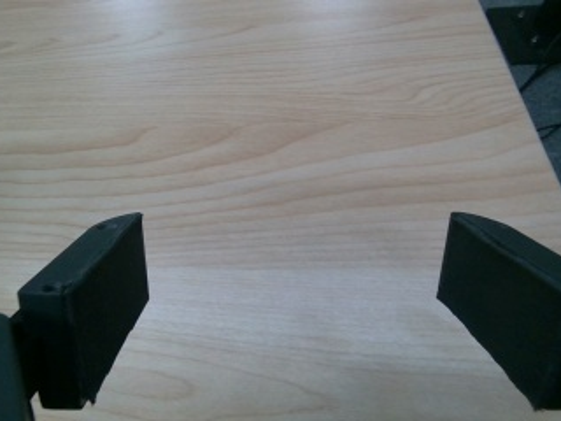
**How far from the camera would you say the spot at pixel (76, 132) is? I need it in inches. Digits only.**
8.5

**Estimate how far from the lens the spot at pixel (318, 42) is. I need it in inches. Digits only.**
9.6

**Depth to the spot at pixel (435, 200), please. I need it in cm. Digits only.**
17.4

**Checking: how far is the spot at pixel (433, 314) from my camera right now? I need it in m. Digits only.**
0.146

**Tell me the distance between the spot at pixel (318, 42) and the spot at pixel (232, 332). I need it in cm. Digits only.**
18.8

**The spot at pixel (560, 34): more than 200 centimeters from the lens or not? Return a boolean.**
false

